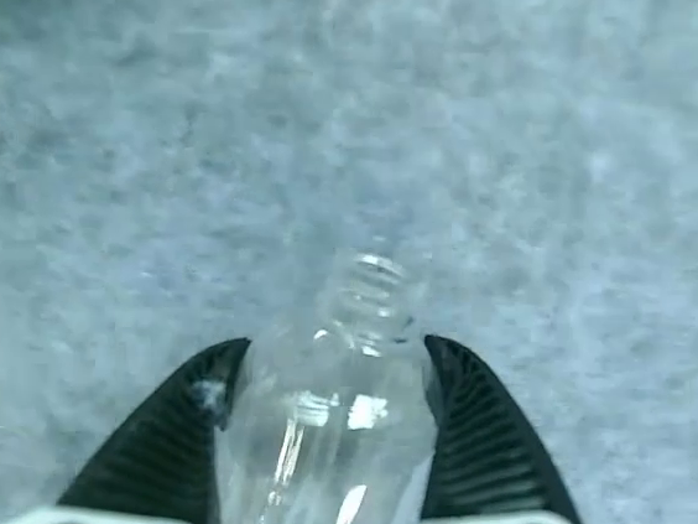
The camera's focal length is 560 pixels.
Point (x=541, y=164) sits 11 centimeters from the camera.
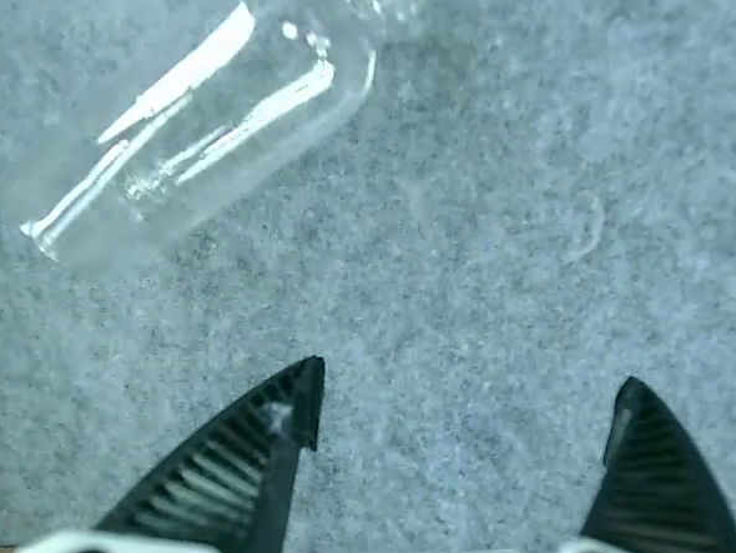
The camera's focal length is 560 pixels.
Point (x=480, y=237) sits 15 centimeters from the camera.
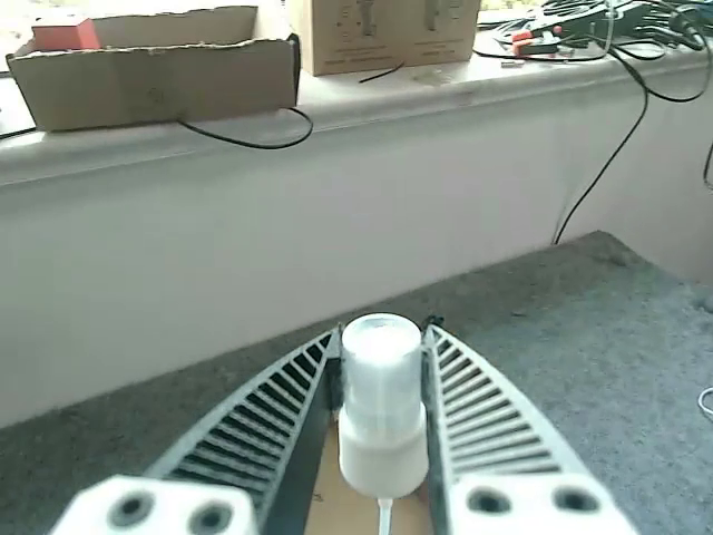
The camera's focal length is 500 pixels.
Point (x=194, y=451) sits 9 centimeters from the camera.
